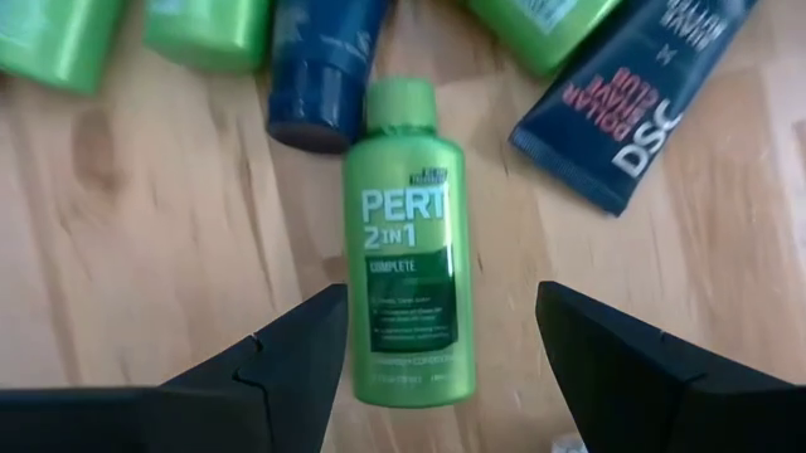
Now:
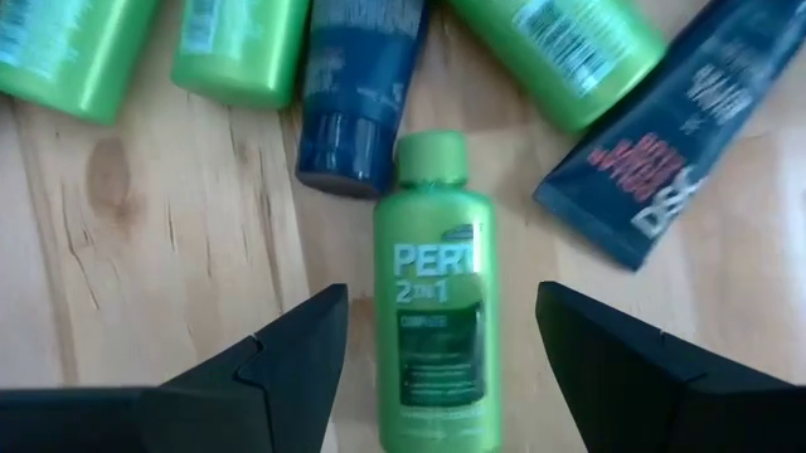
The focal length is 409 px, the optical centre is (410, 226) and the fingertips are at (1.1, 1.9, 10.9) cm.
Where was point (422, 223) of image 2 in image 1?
[389, 168]
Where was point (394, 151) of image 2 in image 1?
[364, 103]
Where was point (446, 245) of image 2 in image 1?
[413, 189]
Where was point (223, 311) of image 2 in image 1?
[210, 278]
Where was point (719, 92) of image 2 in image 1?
[694, 17]
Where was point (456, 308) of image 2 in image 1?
[424, 252]
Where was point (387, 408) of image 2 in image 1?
[359, 357]
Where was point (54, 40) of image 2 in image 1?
[30, 10]
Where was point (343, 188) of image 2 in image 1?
[315, 141]
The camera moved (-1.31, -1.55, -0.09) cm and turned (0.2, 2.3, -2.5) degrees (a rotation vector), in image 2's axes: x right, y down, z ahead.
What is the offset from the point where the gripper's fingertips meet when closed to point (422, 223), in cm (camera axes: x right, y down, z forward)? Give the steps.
Same point in image 1: (389, 168)
Lens distortion: small
Without the rotation = (389, 168) rotated by (-0.2, -2.3, 2.5) degrees = (375, 168)
Parallax in y = 168 - 223 = -55 px
Pixels from centre = 168 - 226 = -58 px
Depth = (focal length × move down - pixels from centre × move ahead) / parallax = (409 × (-1.55) - (-58) × (-0.09)) / (-55) = (-633.95 - 5.22) / (-55) = -639.17 / (-55) = 11.6 cm
Right of the camera = (x - centre x) × depth / focal length = (422 - 410) × 11.6 / 409 = 0.3 cm
Down from the camera = (y - centre y) × depth / focal length = (223 - 226) × 11.6 / 409 = -0.1 cm
Offset = (right, down, depth) - fingertips = (0.3, -0.1, 11.6) - (1.1, 1.9, 10.9) = (-0.8, -2.0, 0.7) cm
Between the fingers? maybe
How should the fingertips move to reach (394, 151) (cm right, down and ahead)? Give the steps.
Same point in image 1: (364, 103)
Lens distortion: small
Without the rotation = (364, 103) rotated by (-0.2, -2.3, 2.5) degrees = (353, 102)
Parallax in y = 102 - 151 = -49 px
Pixels from centre = 102 - 226 = -124 px
Depth = (focal length × move down - pixels from centre × move ahead) / parallax = (409 × (-1.55) - (-124) × (-0.09)) / (-49) = (-633.95 - 11.16) / (-49) = -645.11 / (-49) = 13.2 cm
Right of the camera = (x - centre x) × depth / focal length = (394 - 410) × 13.2 / 409 = -0.5 cm
Down from the camera = (y - centre y) × depth / focal length = (151 - 226) × 13.2 / 409 = -2.4 cm
Offset = (right, down, depth) - fingertips = (-0.5, -2.4, 13.2) - (1.1, 1.9, 10.9) = (-1.6, -4.3, 2.3) cm
Between the fingers? no
